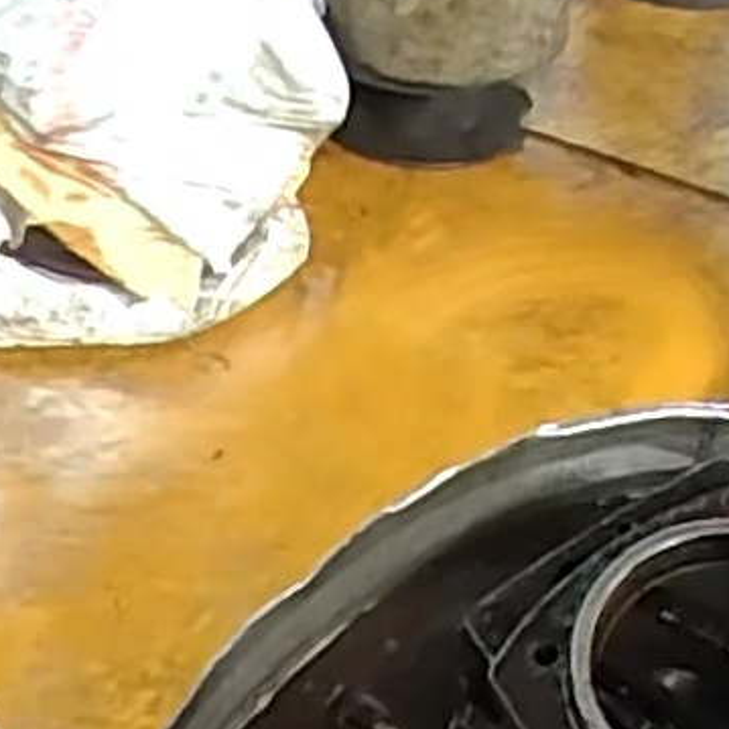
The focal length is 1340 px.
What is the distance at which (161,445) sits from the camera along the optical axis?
1.212m

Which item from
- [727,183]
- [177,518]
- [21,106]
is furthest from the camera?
[727,183]

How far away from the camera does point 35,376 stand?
4.152 ft

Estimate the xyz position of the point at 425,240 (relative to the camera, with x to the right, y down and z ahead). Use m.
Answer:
(0.065, -0.131, 1.413)

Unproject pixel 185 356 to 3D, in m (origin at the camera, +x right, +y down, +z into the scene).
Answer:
(-0.170, -0.008, 1.301)

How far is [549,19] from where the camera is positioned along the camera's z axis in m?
1.414

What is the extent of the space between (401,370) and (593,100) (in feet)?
1.737

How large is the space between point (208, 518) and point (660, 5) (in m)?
1.068

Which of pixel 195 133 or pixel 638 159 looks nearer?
pixel 195 133

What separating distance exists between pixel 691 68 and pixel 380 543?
126.2 centimetres

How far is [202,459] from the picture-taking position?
3.932ft

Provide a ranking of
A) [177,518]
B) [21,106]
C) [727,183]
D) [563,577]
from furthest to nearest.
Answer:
[727,183], [21,106], [177,518], [563,577]

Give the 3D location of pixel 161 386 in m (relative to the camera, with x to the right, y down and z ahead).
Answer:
(-0.188, 0.020, 1.271)

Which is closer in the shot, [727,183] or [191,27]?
[191,27]

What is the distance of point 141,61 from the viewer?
1.317 metres

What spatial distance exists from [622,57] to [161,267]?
710mm

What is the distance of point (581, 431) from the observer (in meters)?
0.609

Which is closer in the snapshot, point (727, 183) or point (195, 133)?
point (195, 133)

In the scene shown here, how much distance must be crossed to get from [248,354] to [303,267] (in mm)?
115

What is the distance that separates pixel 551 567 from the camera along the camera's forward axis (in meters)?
0.565

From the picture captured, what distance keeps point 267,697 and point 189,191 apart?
833 millimetres

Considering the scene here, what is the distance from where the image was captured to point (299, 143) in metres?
1.407

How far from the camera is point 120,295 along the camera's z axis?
4.295 ft
